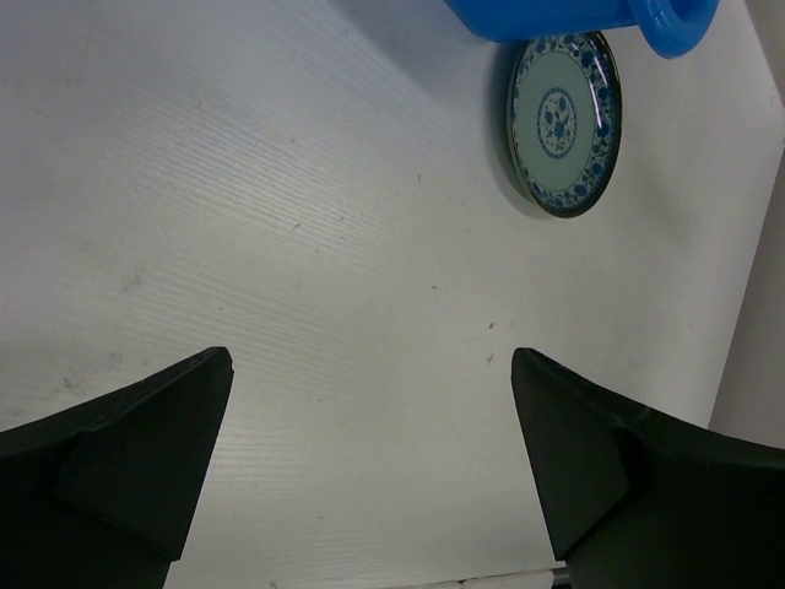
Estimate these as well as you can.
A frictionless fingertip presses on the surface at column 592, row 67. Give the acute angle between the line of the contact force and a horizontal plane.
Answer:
72 degrees
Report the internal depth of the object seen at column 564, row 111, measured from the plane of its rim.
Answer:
1.1 cm
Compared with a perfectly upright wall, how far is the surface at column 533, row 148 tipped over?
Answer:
86 degrees
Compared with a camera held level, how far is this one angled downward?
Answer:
51 degrees
